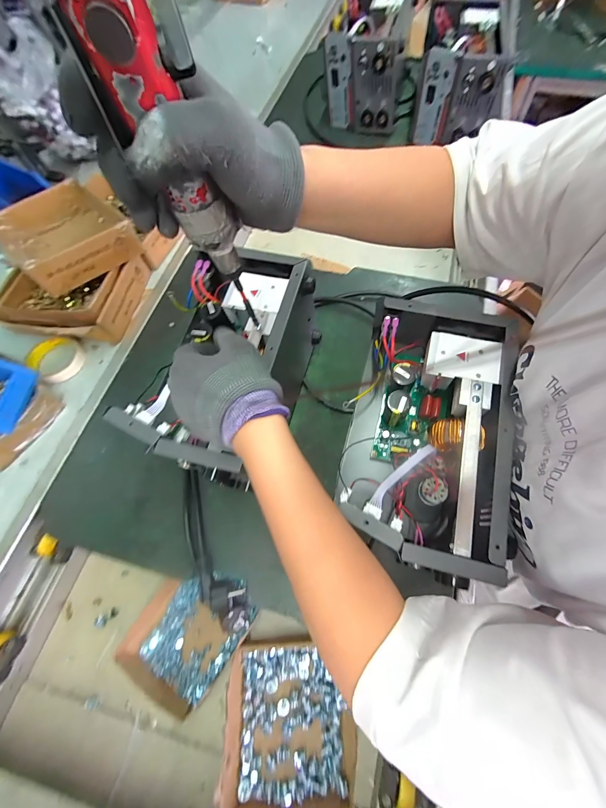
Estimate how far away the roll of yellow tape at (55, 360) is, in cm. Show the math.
Endpoints: (25, 360), (85, 360)
Real size ~ 10.8 cm
Size in the image = 85 - 25 = 60 px
Focal length ~ 310 px
Distance = focal length * real size / size in the image = 310 * 10.8 / 60 = 55.8 cm
